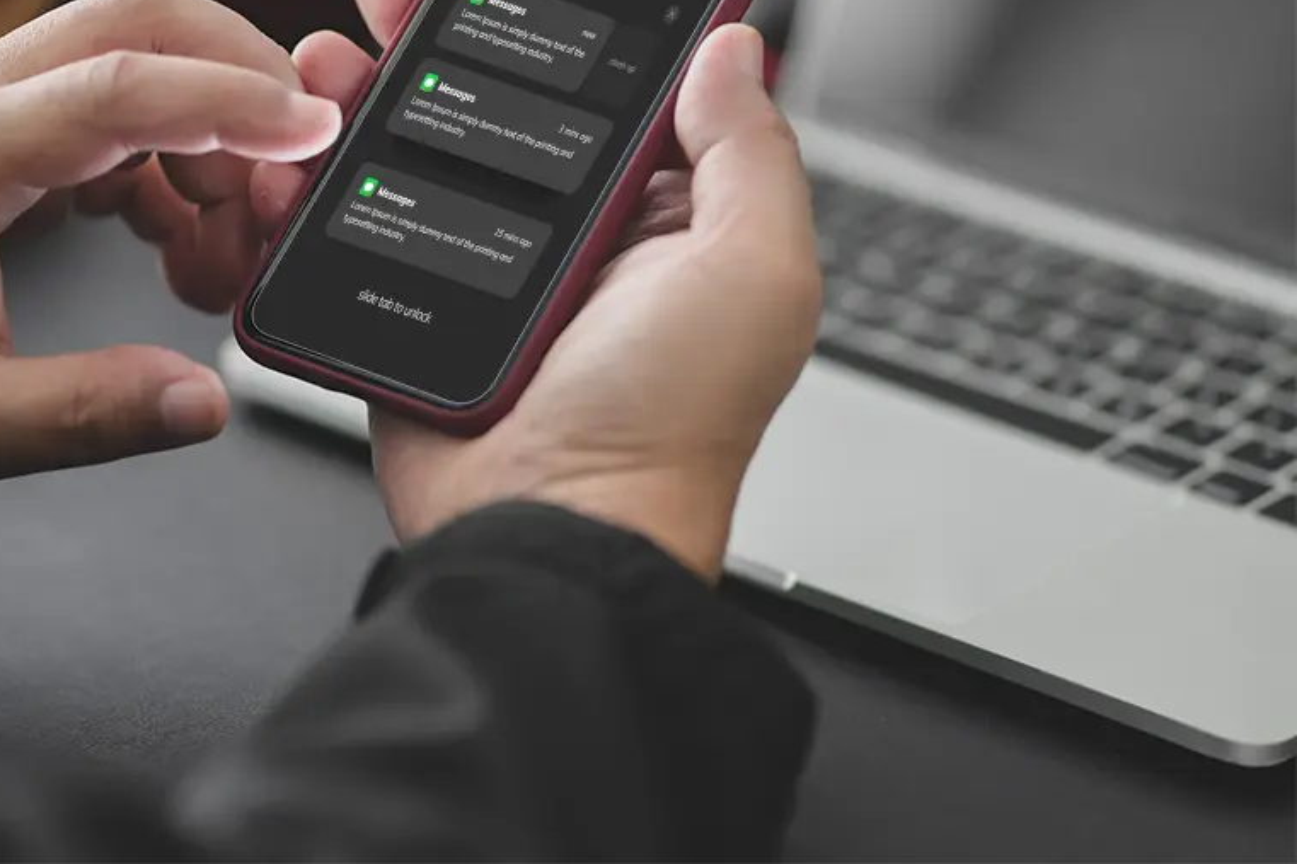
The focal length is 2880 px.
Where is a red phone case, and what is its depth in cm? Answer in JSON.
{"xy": [609, 210], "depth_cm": 60.8}
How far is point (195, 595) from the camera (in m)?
0.652
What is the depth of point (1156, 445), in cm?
68.5
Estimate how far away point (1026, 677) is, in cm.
61.2
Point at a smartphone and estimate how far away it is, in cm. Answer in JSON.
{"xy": [517, 115], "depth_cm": 62.4}
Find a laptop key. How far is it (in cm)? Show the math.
Position in the image: (968, 397)
Endpoints: (818, 346), (1101, 442)
Span in the image = √((1101 - 818)² + (442 - 346)²) = 299 px
True span ≈ 7.3 cm
Distance from the camera = focal length · true span / span in the image = 2880 · 7.3 / 299 = 70.3 cm
